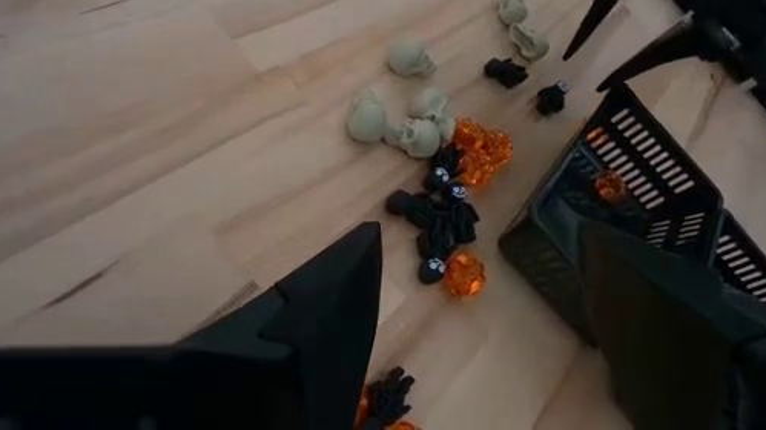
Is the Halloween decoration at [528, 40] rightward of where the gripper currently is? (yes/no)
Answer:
Yes.
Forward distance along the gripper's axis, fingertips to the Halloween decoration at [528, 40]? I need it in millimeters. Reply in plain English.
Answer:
Moving straight along its axis, the tool tip reaches the level of the Halloween decoration at [528, 40] after 299 mm.
